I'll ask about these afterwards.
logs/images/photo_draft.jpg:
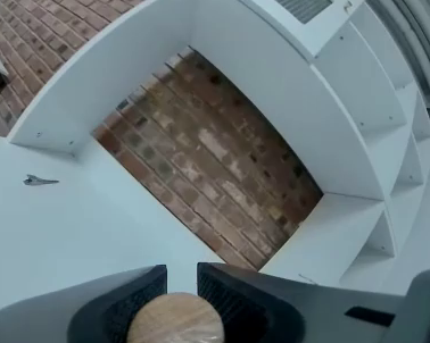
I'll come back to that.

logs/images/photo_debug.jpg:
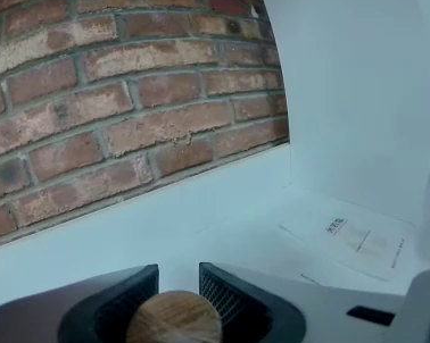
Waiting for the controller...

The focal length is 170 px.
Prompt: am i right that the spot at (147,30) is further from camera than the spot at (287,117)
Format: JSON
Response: {"answer": false}

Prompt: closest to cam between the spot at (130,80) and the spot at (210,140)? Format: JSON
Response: {"answer": "spot at (130,80)"}

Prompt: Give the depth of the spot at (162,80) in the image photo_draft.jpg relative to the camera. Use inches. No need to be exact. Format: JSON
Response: {"answer_in": 21}

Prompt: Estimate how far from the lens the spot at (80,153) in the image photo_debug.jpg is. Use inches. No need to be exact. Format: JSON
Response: {"answer_in": 8}

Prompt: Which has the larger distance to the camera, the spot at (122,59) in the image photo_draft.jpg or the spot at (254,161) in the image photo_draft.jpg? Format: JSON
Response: {"answer": "spot at (254,161) in the image photo_draft.jpg"}

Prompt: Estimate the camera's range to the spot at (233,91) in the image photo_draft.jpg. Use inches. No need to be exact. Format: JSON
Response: {"answer_in": 23}

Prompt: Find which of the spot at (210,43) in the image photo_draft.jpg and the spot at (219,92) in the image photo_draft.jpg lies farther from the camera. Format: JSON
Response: {"answer": "spot at (219,92) in the image photo_draft.jpg"}

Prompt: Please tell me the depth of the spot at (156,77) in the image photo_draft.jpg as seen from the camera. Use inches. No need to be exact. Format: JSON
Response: {"answer_in": 21}

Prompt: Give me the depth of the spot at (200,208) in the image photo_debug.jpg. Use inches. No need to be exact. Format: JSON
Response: {"answer_in": 9}

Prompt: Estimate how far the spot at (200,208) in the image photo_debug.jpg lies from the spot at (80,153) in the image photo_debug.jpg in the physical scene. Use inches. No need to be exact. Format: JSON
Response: {"answer_in": 8}

